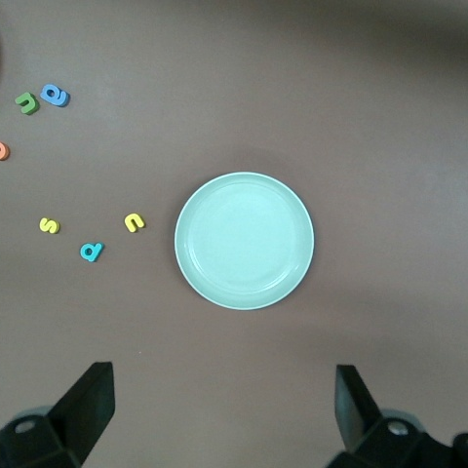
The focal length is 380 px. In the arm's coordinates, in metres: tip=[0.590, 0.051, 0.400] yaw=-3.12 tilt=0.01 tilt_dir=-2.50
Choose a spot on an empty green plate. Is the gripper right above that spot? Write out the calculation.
Empty green plate: at (243, 240)
Going straight down, the gripper lands at: (240, 246)
Error right in the image ≈ 0.004 m
Error up in the image ≈ 0.009 m
Image right, in the arm's axes = (cos(yaw), sin(yaw)) = (cos(-3.12), sin(-3.12)) = (-1.000, -0.022)
Image up, in the arm's axes = (-sin(yaw), cos(yaw)) = (0.022, -1.000)
Move = error right × image right + error up × image up = 0.004 × (-1.000, -0.022) + 0.009 × (0.022, -1.000) = (-0.004, -0.009) m
Target = tip + move = (0.590, 0.051) + (-0.004, -0.009) = (0.586, 0.042) m
Length of the move = √((-0.004)² + (-0.009)²) = 0.010 m
Lined up (within 0.02 m)? 0.010 < 0.02, so yes
